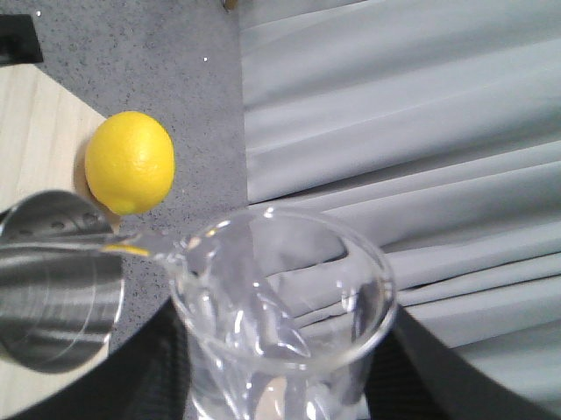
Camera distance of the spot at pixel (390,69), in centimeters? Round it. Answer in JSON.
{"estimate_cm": 73}
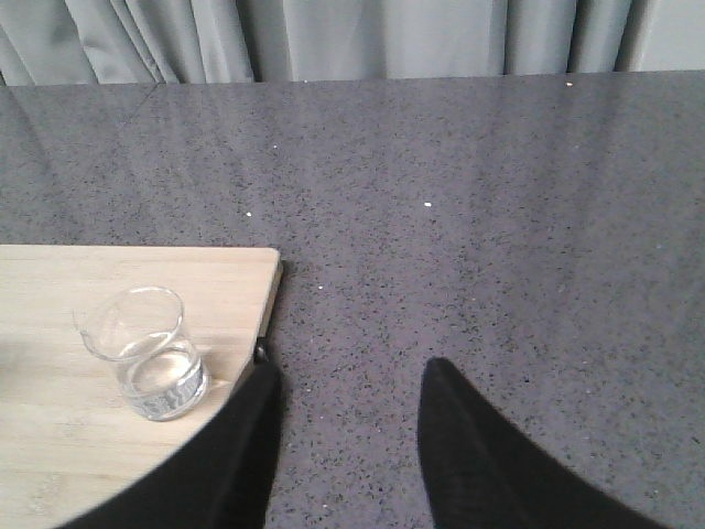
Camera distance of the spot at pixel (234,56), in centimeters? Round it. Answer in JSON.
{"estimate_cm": 64}
